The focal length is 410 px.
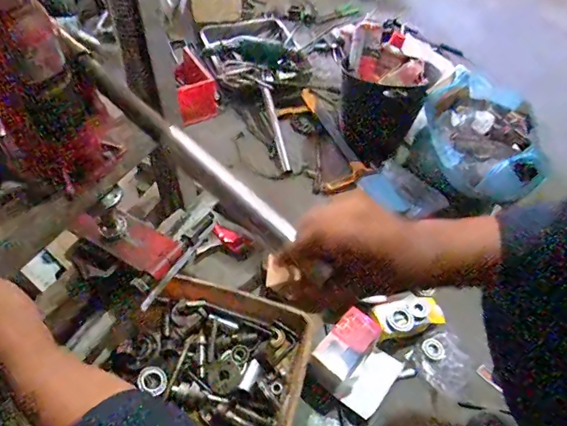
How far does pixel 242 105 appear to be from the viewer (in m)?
1.230

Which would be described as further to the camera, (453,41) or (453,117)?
(453,41)

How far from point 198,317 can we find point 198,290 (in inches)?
1.96

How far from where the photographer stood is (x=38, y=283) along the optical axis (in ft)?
2.284

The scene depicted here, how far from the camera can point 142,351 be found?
0.735m

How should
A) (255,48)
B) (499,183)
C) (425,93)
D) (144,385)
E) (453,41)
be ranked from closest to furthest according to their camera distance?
(144,385) < (499,183) < (425,93) < (255,48) < (453,41)

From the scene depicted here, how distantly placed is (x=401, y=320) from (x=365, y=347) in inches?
3.17

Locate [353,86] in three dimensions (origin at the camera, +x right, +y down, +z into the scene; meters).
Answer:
(0.166, -0.302, 0.975)

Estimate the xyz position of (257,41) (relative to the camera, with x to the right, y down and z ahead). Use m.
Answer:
(-0.079, -0.525, 1.254)

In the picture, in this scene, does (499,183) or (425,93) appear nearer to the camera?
(499,183)

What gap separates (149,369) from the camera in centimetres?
70.2

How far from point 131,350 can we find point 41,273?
0.202 metres

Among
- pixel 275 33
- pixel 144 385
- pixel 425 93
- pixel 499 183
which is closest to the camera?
pixel 144 385

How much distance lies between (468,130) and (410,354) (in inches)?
17.61

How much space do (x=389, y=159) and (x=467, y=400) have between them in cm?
55.6

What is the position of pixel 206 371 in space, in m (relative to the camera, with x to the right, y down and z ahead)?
(-0.131, 0.269, 0.711)

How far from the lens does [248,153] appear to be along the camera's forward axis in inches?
43.35

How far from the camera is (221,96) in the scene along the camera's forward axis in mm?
1209

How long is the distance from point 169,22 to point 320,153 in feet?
2.679

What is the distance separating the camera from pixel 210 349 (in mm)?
731

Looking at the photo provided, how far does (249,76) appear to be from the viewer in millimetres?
1194

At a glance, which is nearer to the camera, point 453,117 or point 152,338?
point 152,338

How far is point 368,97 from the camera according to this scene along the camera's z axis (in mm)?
973
